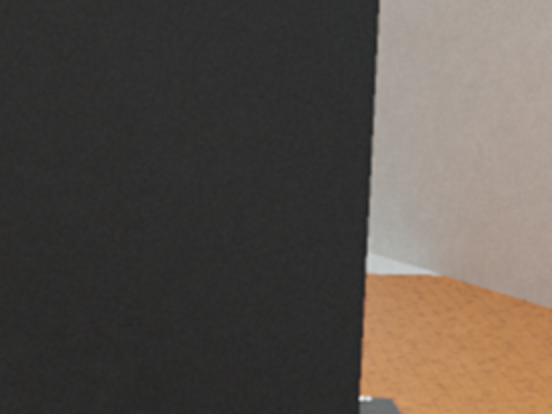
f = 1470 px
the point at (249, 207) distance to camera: 15.0 in.
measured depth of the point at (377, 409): 33.8 in.
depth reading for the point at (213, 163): 14.7 in.
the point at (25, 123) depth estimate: 13.6 in.
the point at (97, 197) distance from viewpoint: 14.1 in.
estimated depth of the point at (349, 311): 15.9 in.
